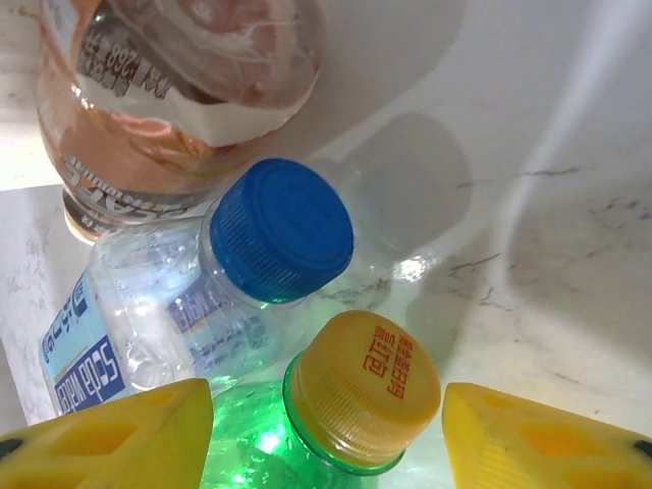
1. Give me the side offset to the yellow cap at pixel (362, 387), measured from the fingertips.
right: 0.7 centimetres
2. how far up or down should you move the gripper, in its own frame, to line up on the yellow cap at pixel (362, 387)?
up: 1.2 centimetres
